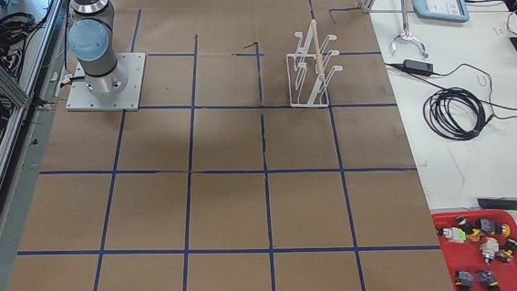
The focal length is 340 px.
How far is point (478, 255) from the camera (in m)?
0.992
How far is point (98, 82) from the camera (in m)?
1.157
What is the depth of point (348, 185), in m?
1.033
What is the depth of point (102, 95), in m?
1.187
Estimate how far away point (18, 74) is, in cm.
204.5
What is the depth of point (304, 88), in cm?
121.4
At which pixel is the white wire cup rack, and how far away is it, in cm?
(308, 78), 122.5 cm
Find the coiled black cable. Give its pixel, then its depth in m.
(455, 113), 1.236 m
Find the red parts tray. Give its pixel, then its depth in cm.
(479, 246), 100.2 cm
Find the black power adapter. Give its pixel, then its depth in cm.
(421, 67), 132.9 cm
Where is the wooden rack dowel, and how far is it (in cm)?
(321, 77), 102.9 cm
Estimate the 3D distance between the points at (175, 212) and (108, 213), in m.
0.201
